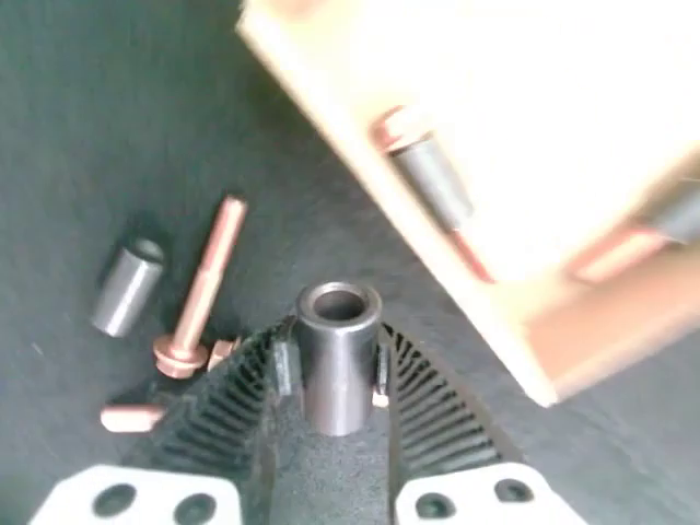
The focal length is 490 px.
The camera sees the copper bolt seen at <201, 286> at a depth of 19 centimetres.
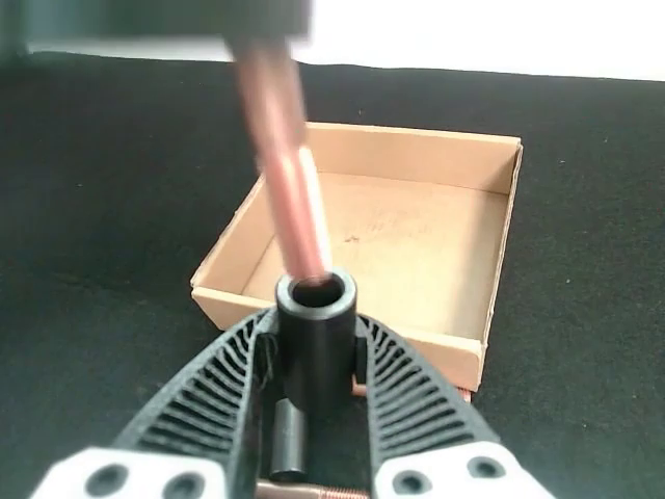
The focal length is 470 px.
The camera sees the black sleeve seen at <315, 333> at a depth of 11 centimetres.
